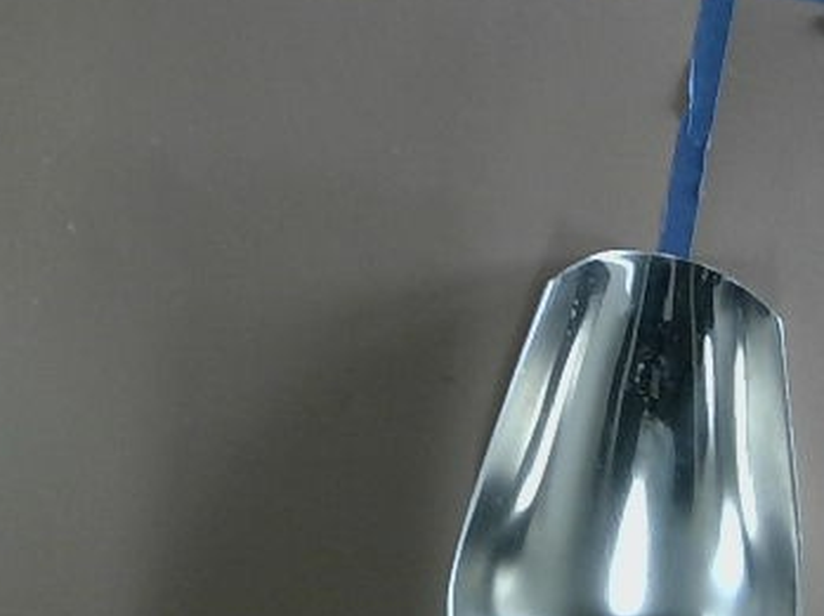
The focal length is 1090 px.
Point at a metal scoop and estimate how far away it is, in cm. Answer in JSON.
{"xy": [624, 574], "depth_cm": 31.2}
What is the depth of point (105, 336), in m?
0.34
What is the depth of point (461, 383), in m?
0.34
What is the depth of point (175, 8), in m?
0.33
